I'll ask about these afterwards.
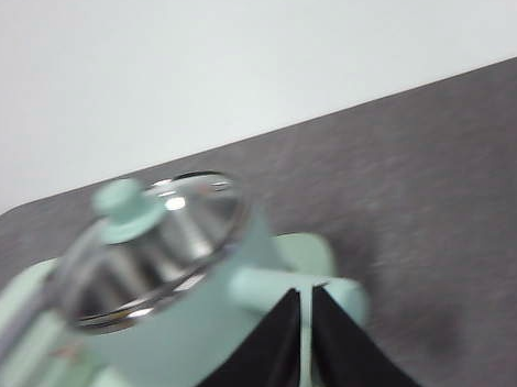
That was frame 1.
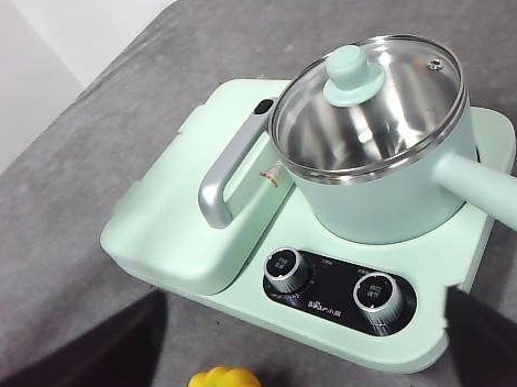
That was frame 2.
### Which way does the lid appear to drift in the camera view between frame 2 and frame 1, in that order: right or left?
left

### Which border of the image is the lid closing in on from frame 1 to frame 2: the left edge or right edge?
right edge

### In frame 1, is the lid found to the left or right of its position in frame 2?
left

